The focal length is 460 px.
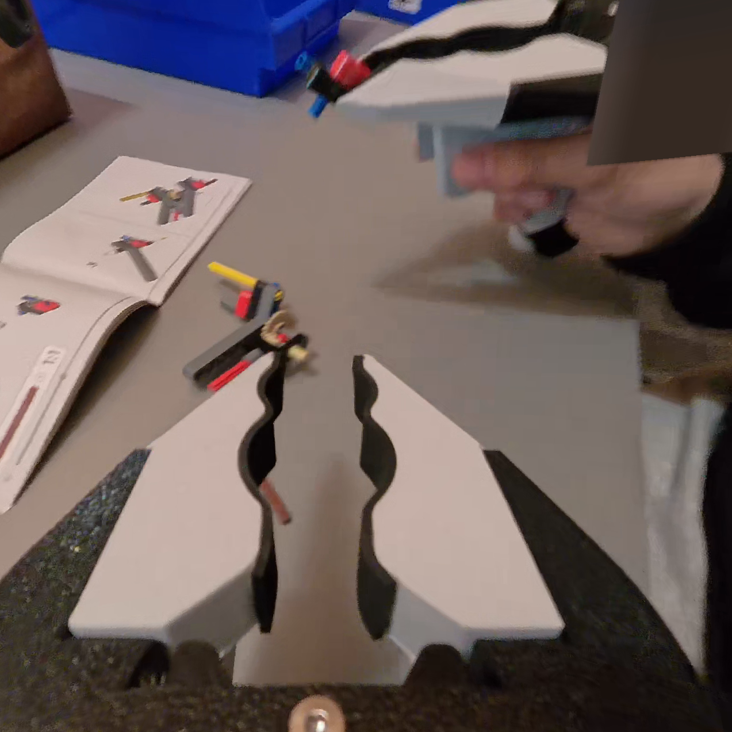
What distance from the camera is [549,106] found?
0.190m

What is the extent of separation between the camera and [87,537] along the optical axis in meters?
0.069

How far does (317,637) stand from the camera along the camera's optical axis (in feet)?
0.517

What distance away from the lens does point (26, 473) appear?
0.582ft

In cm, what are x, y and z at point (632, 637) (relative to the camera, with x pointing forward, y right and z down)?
(6.3, 3.6, 3.7)

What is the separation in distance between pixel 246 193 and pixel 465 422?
0.228 meters

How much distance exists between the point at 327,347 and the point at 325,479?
3.11 inches

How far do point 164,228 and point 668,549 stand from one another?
1.138 ft

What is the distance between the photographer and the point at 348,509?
191 mm

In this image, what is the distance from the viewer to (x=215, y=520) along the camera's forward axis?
0.075 metres

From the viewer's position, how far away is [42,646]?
0.053 metres

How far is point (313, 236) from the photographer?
1.023 feet

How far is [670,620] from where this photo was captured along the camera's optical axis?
0.237m

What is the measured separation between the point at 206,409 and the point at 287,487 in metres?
0.100

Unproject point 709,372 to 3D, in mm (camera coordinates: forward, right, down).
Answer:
(318, 214, 7)

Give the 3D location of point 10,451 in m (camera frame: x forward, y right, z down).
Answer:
(0.181, -0.153, 0.037)

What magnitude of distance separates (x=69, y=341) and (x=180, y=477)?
6.40 inches
